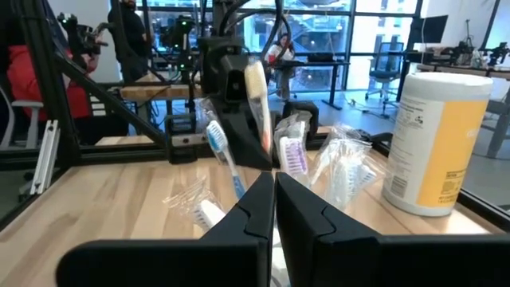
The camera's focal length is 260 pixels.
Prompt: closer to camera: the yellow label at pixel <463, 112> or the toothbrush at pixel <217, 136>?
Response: the toothbrush

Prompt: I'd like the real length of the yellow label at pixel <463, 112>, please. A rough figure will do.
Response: 6 inches

